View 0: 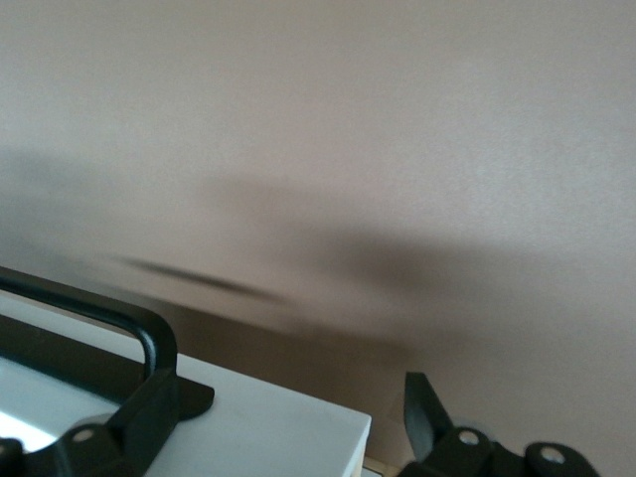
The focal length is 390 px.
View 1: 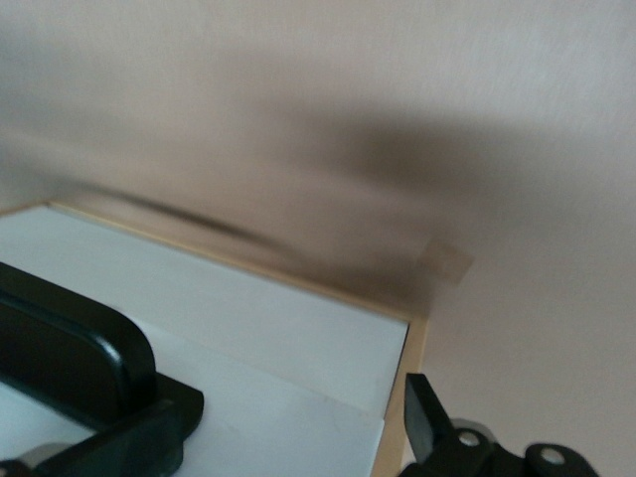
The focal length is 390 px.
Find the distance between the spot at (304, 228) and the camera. about 26.6cm
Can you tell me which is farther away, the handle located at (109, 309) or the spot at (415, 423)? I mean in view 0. the handle located at (109, 309)
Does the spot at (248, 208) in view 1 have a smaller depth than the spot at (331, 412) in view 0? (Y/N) N
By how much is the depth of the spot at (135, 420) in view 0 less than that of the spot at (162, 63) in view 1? 14.6cm
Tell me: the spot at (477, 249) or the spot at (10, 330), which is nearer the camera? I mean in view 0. the spot at (10, 330)
